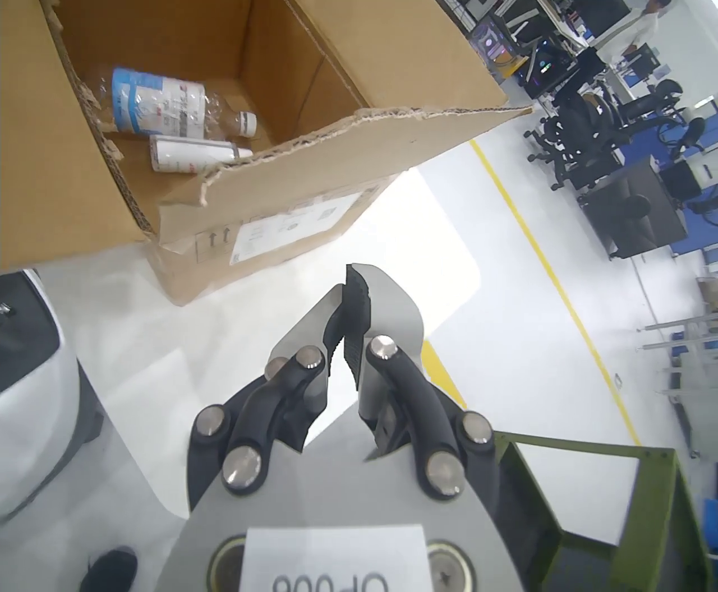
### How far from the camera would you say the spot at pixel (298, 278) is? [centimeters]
36.4cm

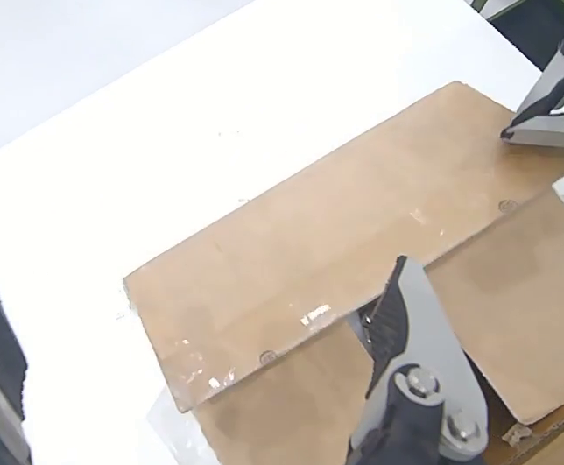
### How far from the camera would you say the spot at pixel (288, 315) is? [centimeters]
27.1cm

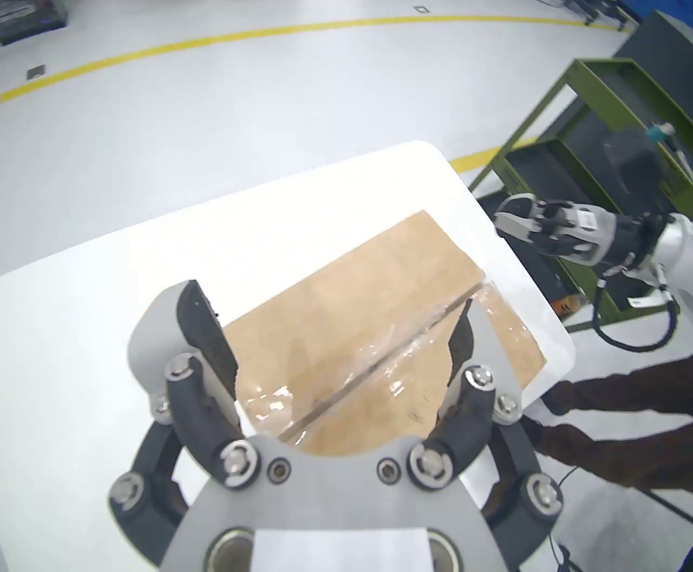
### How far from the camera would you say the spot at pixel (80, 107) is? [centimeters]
125.0cm

